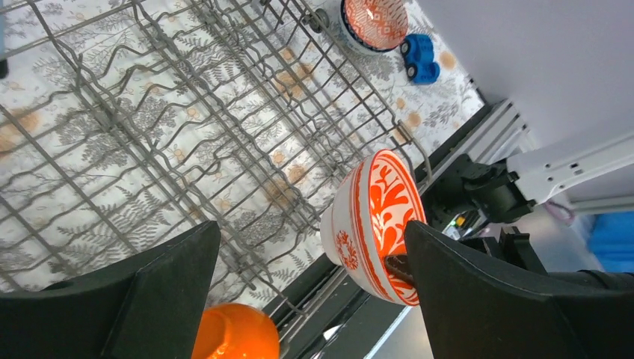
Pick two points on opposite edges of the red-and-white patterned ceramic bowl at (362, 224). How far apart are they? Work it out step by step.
Real size ≈ 10.1 cm
Edges: (367, 290), (378, 152)
Size in the image = √((378 − 367)² + (290 − 152)²) = 138 px
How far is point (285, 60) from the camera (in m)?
0.51
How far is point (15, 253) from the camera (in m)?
0.34
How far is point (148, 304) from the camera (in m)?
0.09
